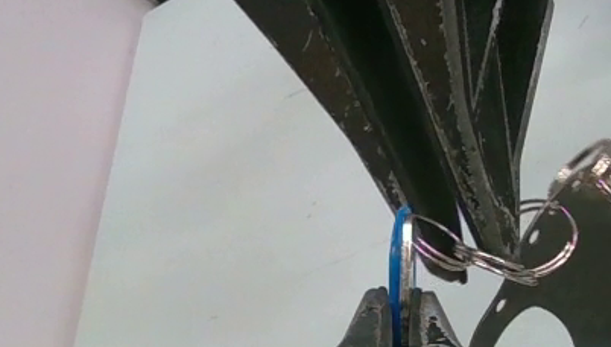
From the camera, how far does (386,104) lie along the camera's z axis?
156 mm

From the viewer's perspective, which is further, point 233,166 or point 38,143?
point 38,143

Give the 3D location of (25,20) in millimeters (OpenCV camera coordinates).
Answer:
(-332, -182, 868)

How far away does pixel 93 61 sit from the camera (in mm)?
925

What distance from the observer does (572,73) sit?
48.6cm

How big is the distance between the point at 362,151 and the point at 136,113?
0.785m

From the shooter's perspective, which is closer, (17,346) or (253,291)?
(253,291)

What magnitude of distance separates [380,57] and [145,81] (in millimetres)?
801

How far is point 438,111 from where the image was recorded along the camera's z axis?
140mm

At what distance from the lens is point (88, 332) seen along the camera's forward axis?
0.777m

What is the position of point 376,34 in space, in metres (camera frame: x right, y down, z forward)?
(0.017, -0.033, 0.157)

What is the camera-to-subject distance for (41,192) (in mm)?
824

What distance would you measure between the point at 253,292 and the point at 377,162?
49.0cm

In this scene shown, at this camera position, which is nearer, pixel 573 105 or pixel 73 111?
pixel 573 105

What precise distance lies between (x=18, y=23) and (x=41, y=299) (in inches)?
13.08

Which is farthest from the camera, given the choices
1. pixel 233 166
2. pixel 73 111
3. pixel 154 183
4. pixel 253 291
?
pixel 73 111

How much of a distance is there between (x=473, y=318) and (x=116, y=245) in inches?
19.29

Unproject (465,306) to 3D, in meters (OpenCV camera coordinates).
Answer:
(0.119, 0.098, 0.466)

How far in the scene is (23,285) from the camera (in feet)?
2.555

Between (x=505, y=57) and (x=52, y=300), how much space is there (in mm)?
738

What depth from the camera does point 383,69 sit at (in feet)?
0.515

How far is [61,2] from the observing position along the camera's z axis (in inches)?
35.96

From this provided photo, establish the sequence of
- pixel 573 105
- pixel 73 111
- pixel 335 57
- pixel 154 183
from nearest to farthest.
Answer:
1. pixel 335 57
2. pixel 573 105
3. pixel 154 183
4. pixel 73 111
